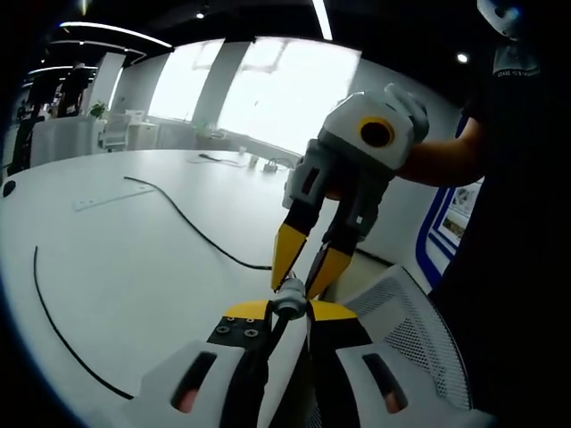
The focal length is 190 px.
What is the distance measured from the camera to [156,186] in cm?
52.5

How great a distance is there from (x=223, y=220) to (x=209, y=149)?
2.448m

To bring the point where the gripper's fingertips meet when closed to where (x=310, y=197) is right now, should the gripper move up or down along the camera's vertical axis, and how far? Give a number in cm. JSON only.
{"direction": "up", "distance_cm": 7.4}

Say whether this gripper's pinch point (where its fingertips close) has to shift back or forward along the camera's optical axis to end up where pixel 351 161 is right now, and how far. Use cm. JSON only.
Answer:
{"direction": "forward", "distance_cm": 5.0}

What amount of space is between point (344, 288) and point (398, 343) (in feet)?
5.568

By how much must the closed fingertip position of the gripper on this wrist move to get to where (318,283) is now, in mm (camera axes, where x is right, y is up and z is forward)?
(20, 6, 23)

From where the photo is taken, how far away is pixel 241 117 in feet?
8.794

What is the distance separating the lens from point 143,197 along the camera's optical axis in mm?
442

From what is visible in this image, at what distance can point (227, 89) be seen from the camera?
2579 mm

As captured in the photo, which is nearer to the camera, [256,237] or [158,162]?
[256,237]

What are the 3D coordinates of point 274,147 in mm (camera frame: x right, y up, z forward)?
(-208, 985, 2588)

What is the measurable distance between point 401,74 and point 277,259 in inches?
120.58

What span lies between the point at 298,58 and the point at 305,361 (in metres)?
3.286

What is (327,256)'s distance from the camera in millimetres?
143

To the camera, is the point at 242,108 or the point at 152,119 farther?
the point at 152,119

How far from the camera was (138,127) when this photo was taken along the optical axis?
90.18 inches

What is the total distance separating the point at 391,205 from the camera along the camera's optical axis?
7.346 ft

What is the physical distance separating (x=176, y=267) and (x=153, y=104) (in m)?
5.210

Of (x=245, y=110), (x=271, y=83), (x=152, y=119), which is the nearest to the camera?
(x=271, y=83)

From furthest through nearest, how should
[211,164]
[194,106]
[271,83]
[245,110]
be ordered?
[194,106], [245,110], [271,83], [211,164]

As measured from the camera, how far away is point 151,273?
24.9 centimetres

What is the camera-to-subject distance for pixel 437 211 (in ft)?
5.025

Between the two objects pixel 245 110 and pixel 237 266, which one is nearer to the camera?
pixel 237 266

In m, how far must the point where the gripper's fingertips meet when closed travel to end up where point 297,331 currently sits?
0.196

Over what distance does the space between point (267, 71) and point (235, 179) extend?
2.549 metres

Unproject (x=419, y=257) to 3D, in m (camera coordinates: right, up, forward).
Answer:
(1.439, -0.454, 1.677)

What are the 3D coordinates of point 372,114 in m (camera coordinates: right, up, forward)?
(0.062, 0.075, 0.115)
